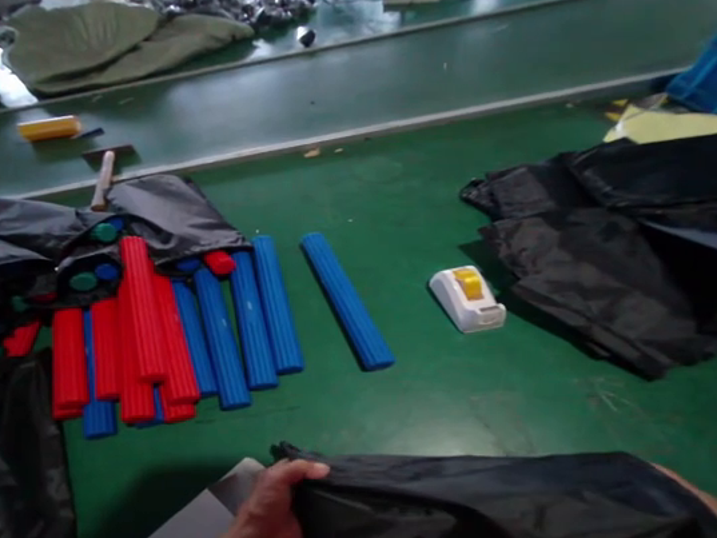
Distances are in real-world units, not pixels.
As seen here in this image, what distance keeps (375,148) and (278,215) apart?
304 millimetres

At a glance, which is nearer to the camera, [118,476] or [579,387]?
[118,476]

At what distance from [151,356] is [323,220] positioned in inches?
17.58

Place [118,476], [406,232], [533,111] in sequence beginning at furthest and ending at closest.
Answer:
[533,111] > [406,232] > [118,476]

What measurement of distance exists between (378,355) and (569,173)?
0.554m

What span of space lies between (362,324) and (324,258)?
160 millimetres

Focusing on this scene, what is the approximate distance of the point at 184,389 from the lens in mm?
453

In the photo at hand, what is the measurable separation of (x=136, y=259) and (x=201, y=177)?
393 mm

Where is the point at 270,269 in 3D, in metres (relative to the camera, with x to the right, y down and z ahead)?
(-0.141, -0.001, 0.641)

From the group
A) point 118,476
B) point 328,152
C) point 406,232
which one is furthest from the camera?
point 328,152

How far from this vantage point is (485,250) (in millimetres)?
679

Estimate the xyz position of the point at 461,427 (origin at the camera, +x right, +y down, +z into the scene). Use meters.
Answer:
(0.118, 0.248, 0.504)

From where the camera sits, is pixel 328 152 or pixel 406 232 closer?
pixel 406 232

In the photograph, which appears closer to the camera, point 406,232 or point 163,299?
point 163,299

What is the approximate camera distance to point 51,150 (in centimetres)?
98.9

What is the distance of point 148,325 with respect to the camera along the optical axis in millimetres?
482

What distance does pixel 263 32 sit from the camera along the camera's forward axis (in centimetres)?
153.8

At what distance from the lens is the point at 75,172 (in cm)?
92.2

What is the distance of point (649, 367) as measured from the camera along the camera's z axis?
0.565 meters

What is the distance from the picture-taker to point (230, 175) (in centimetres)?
87.5

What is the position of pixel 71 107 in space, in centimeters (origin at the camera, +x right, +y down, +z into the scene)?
(-89.6, -68.0, 117.5)

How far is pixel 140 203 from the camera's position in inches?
27.79

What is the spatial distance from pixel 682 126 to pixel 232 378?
101.8 centimetres
